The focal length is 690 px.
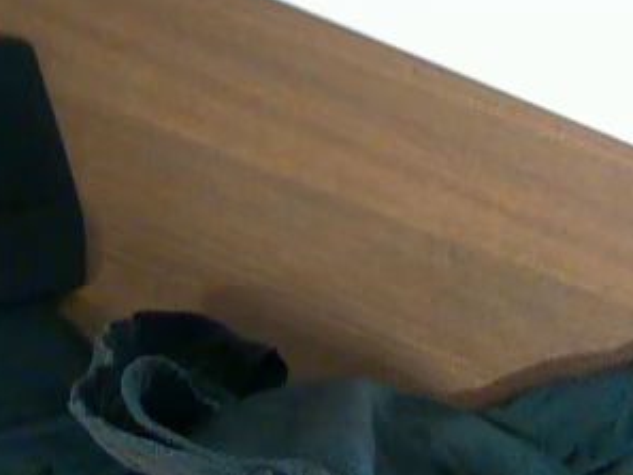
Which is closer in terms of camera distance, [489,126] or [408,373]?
[408,373]

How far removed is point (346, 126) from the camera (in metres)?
0.498

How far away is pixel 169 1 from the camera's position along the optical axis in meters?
0.505

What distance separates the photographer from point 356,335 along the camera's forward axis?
43.2cm

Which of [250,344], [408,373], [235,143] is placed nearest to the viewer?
[250,344]

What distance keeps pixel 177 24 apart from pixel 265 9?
6.9 centimetres

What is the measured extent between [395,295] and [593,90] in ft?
0.772

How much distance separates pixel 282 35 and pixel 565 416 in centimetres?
33.2

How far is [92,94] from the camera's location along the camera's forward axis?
455 mm

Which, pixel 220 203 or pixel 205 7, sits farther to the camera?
pixel 205 7

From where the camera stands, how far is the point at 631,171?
553 mm

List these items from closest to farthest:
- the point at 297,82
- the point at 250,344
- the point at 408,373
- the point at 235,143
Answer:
the point at 250,344 < the point at 408,373 < the point at 235,143 < the point at 297,82

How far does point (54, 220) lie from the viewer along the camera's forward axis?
0.397m

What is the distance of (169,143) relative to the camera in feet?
1.492

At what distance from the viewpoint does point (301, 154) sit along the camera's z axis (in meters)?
0.479

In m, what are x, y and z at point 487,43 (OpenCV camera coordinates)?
(0.127, -0.144, 0.525)

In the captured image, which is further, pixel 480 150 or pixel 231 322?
pixel 480 150

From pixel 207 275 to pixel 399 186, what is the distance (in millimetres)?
153

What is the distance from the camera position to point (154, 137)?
0.454 meters

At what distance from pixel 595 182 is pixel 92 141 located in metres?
0.371

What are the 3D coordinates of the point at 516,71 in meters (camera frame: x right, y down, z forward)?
(0.153, -0.127, 0.539)

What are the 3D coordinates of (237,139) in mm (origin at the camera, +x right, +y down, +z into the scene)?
(-54, -66, 470)

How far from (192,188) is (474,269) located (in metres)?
0.197
